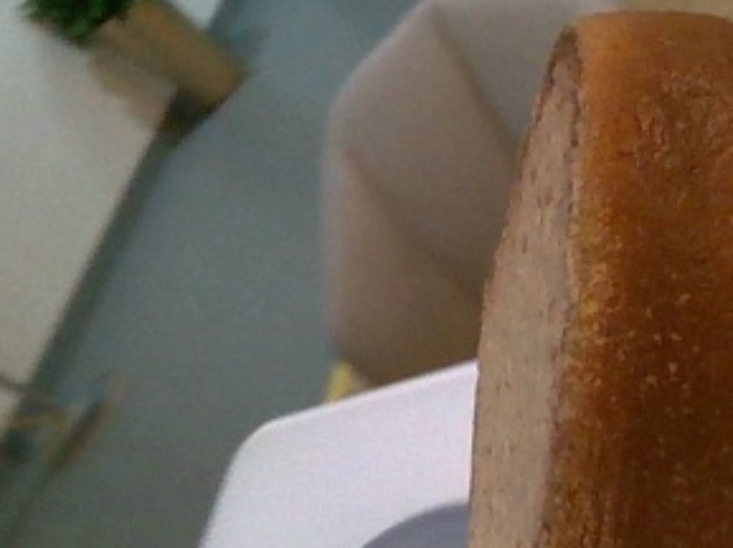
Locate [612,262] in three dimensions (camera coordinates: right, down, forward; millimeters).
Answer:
(18, -1, 74)

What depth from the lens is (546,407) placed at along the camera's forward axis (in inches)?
3.13

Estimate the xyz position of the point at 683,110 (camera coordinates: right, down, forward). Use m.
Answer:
(0.026, -0.014, 0.083)

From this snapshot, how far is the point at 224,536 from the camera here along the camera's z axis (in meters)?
0.826

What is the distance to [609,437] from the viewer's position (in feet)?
0.229

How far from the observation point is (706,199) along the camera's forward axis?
7.8 centimetres

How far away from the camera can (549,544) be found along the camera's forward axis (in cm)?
7.1

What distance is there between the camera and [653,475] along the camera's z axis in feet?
0.227

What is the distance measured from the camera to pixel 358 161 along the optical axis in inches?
36.56

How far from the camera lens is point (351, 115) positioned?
0.917 metres

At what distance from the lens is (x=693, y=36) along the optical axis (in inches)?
3.41
